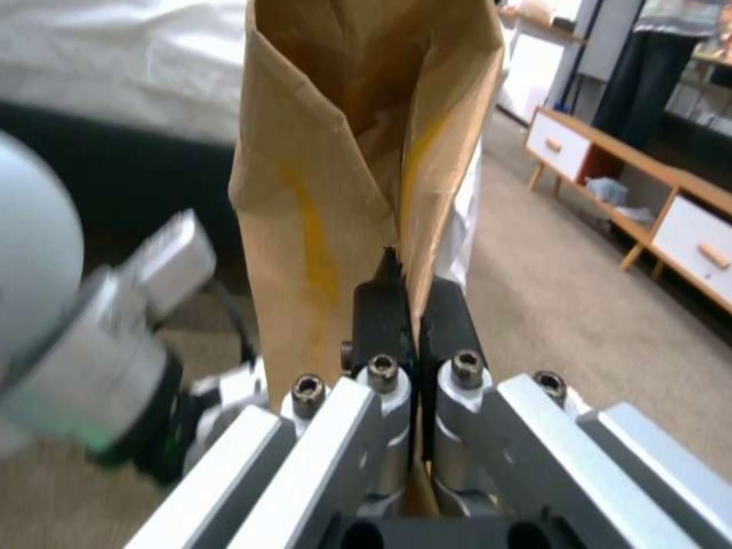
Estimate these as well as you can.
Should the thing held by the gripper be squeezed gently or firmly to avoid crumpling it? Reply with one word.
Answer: Gently
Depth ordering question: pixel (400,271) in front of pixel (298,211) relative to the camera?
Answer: Yes
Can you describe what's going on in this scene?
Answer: A robot gripper is pinching a brown paper bag in the middle of the view, with white and grey robot parts blurred on the left. Behind it is a beige floor with a low wooden cabinet with white drawers on the right. Someone in dark trousers is standing near the cabinet.
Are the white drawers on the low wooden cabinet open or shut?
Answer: The white drawers that can be seen are shut.
